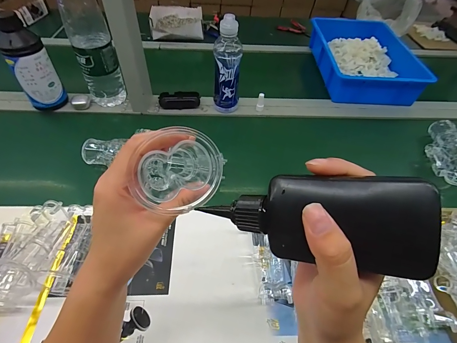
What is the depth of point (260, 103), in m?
0.726
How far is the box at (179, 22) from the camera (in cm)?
104.4
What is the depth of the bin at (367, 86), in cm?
87.8
